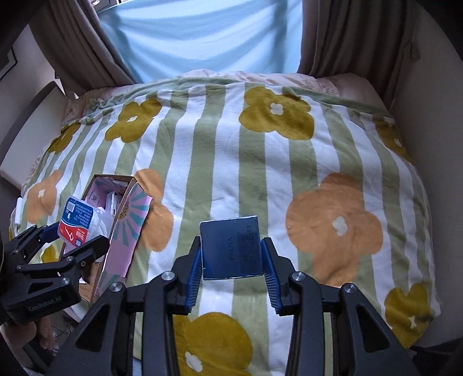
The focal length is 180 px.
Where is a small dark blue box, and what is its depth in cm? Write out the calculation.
Position in the image: (231, 250)
Endpoints: (228, 219), (233, 279)
Apparent span = sqrt((233 - 228)^2 + (279 - 219)^2) = 60 px
True span ≈ 4.0 cm
Depth = focal length * true span / apparent span = 180 * 4.0 / 60 = 12.0 cm
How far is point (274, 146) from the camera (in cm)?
45.2
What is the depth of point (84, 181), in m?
0.492
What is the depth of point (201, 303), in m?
0.320
